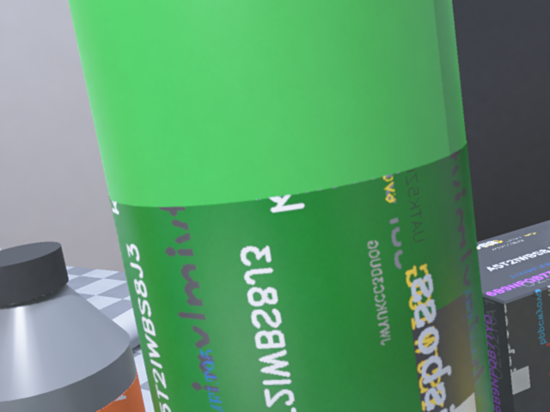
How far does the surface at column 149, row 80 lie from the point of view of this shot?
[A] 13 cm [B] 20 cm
[A]
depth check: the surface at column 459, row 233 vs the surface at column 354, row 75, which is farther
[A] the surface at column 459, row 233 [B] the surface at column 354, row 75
[A]
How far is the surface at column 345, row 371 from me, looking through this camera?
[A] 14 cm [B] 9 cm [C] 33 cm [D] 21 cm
[A]
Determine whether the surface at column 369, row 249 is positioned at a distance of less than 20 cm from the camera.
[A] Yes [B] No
[A]
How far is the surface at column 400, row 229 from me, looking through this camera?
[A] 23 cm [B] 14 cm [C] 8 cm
[B]
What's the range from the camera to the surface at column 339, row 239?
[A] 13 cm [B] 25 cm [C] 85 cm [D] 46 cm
[A]
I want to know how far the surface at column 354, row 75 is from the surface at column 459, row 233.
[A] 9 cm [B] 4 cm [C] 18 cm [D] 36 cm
[B]
